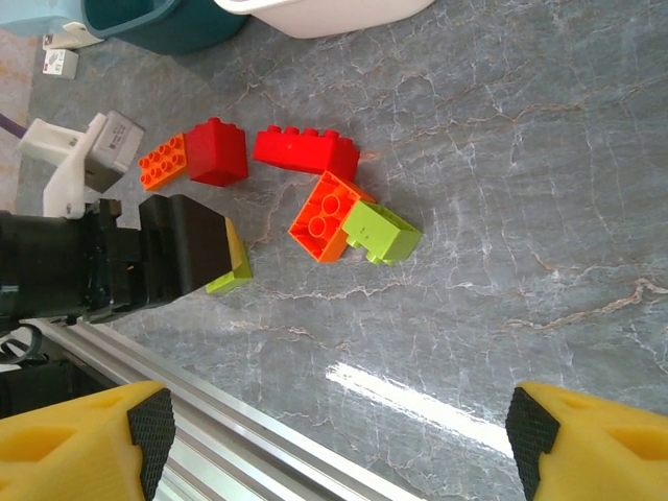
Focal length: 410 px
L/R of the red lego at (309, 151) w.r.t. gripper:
left
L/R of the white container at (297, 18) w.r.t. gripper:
left
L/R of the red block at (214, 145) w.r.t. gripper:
left
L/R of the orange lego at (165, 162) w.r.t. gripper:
left
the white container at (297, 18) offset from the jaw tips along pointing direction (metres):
0.209
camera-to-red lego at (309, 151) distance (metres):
0.245
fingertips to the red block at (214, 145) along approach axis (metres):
0.227
